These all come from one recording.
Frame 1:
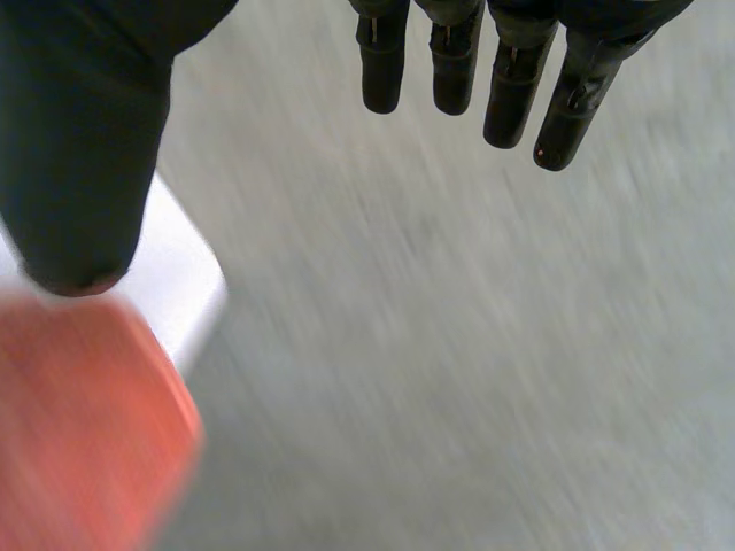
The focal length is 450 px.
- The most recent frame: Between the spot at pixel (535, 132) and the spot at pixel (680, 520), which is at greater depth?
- the spot at pixel (680, 520)
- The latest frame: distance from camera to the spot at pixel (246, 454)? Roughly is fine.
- 82cm
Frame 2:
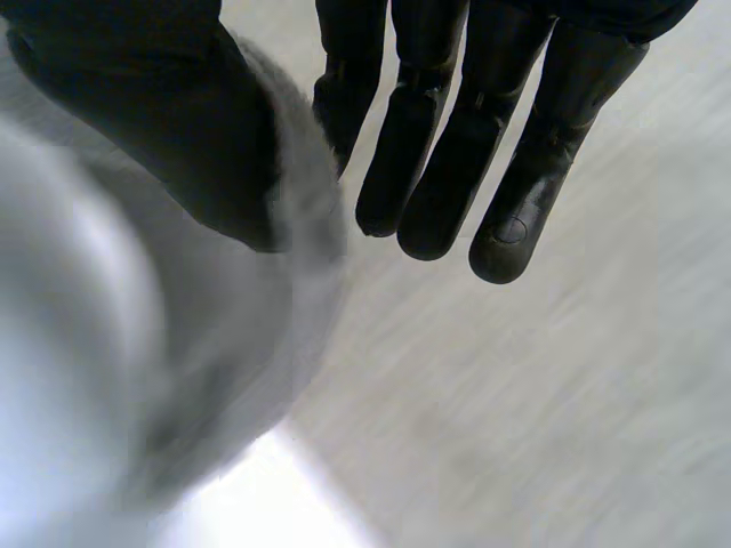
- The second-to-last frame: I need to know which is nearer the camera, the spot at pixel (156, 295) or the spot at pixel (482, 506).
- the spot at pixel (156, 295)
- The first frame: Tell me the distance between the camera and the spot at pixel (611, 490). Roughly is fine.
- 83cm
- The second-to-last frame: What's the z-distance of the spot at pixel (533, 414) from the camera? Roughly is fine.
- 75cm
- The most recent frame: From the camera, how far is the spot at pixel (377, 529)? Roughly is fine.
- 53cm
